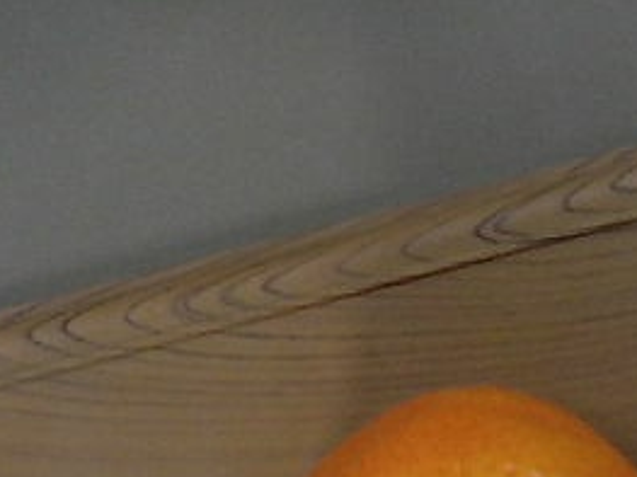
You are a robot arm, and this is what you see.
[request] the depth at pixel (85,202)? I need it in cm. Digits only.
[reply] 23.4
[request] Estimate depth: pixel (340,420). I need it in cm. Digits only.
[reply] 21.5
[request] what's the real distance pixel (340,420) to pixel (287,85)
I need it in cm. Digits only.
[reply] 6.9
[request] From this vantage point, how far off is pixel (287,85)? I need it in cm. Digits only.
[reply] 23.3
